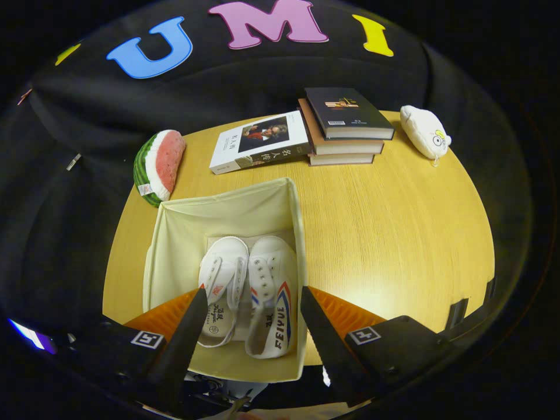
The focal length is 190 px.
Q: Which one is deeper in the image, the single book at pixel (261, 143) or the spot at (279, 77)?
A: The spot at (279, 77) is deeper.
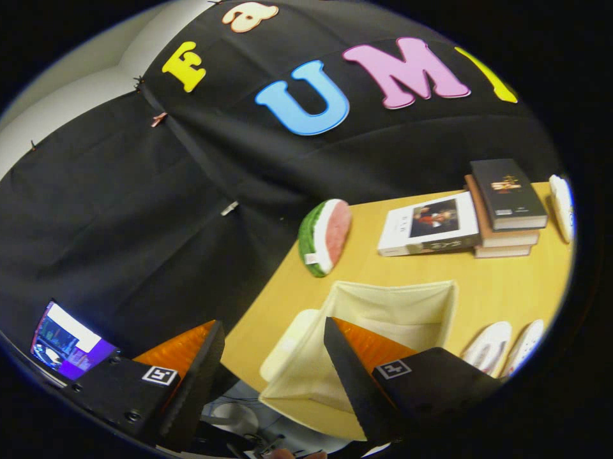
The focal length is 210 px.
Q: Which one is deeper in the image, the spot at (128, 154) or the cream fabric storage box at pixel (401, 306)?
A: The spot at (128, 154) is deeper.
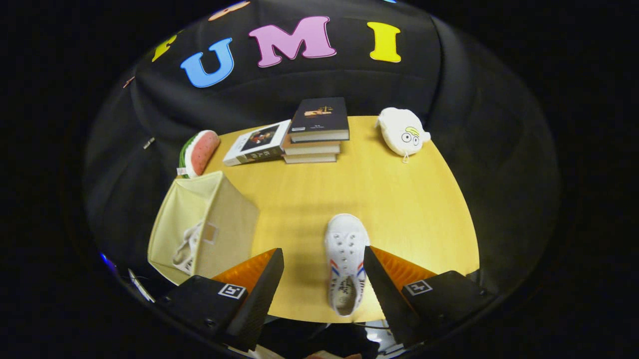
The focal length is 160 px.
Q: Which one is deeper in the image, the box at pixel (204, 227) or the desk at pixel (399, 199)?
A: The desk is deeper.
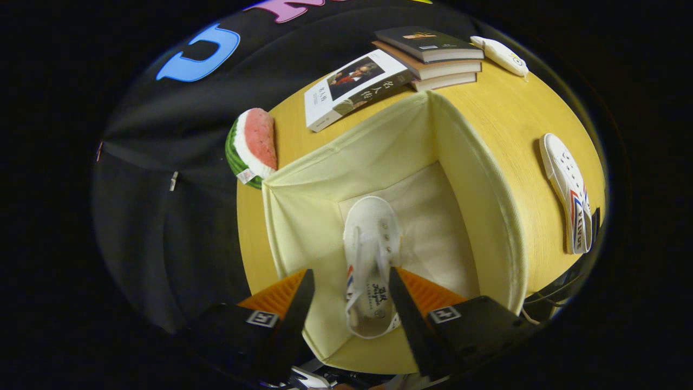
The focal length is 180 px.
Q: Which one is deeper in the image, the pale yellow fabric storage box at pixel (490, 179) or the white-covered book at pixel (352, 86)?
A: The white-covered book is deeper.
